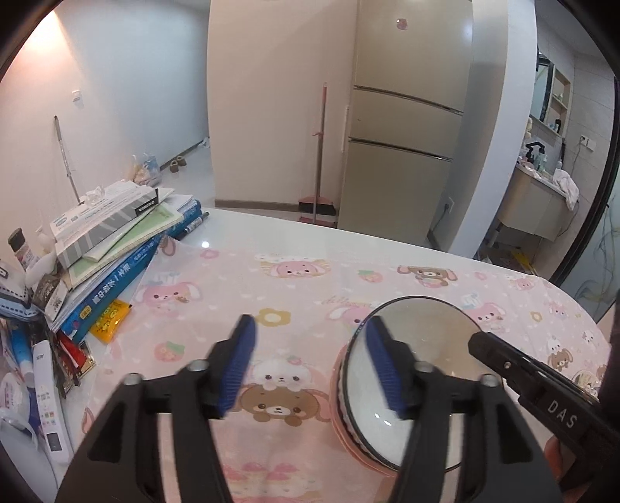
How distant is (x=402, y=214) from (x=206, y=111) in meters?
3.461

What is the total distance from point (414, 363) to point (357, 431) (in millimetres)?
48

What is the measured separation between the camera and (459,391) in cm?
6.1

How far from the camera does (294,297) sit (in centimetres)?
26.1

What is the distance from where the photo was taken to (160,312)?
0.733 feet

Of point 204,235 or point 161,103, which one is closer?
point 204,235

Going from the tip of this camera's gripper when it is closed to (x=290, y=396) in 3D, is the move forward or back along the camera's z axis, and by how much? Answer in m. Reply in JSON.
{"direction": "forward", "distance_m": 0.046}

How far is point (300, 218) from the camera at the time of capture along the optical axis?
1589 millimetres

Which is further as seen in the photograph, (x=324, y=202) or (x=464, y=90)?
(x=324, y=202)

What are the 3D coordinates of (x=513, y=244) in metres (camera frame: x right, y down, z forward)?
(1.966, -0.134, 1.660)

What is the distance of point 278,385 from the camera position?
0.601 feet

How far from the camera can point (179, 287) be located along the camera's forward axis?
0.255 m

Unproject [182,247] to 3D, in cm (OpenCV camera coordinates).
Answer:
(-18.1, -1.5, 30.7)

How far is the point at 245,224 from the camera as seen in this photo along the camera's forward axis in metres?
0.364

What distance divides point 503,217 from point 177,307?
1737mm

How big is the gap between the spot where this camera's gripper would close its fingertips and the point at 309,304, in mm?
127

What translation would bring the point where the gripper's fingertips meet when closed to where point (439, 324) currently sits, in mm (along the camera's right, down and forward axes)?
(92, 12, 14)

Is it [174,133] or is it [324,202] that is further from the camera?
[174,133]

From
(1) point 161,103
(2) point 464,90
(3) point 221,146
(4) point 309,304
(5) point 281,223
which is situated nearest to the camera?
(4) point 309,304

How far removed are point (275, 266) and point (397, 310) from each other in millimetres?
183

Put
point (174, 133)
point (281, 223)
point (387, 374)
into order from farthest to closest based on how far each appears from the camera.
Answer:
1. point (174, 133)
2. point (281, 223)
3. point (387, 374)

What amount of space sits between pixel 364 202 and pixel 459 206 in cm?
66.2

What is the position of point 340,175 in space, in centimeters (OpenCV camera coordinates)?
(18.2, -47.6, 131.1)

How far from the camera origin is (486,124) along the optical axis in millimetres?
867

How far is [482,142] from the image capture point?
943 mm

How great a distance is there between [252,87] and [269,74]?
0.137m

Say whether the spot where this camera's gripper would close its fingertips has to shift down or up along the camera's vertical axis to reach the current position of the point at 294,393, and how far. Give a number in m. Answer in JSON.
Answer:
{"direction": "down", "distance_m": 0.080}
